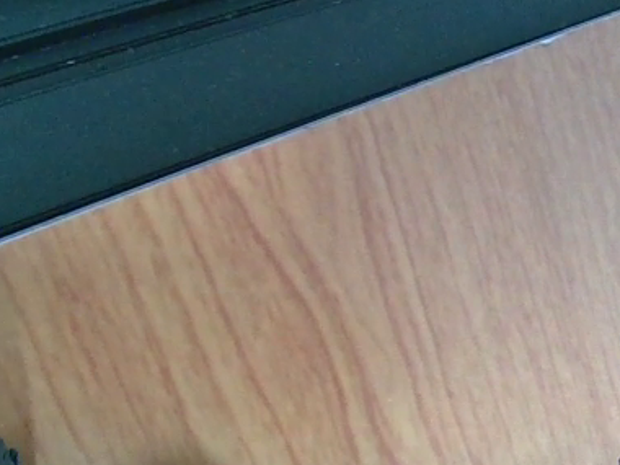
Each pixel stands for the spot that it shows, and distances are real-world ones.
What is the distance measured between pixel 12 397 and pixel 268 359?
41 millimetres

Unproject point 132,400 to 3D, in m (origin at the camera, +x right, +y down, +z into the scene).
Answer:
(-0.029, 0.027, 0.103)

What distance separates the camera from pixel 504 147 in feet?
0.408

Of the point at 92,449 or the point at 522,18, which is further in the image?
the point at 522,18

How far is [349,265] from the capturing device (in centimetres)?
11.5

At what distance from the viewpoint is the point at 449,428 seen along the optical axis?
0.125 metres

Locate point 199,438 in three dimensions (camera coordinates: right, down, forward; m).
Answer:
(-0.019, 0.035, 0.107)

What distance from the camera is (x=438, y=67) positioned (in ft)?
0.405

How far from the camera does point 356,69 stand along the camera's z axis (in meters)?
0.118

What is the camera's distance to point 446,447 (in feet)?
0.409

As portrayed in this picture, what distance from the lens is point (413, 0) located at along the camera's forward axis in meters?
0.124

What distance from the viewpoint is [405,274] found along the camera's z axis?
119 millimetres

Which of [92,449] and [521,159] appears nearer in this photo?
[92,449]

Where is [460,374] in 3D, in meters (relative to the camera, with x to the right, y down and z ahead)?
(0.030, 0.028, 0.125)

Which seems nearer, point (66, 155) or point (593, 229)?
point (66, 155)

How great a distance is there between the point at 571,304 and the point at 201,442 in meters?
0.080

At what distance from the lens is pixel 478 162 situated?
123 millimetres

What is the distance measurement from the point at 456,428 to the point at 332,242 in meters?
0.046

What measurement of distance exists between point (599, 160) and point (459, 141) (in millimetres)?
35

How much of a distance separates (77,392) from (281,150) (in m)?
0.051

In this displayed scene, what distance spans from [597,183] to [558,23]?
0.034m
